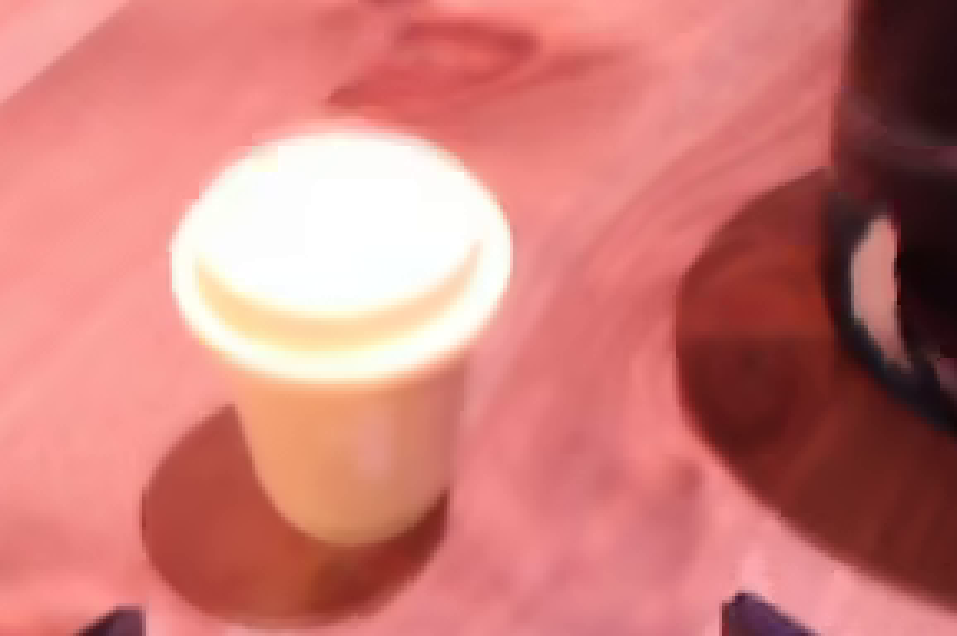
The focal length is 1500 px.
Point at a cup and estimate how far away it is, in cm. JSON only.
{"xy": [346, 256], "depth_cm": 15.3}
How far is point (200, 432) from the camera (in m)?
0.194
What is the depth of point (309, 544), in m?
0.181
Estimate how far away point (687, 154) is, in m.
0.229
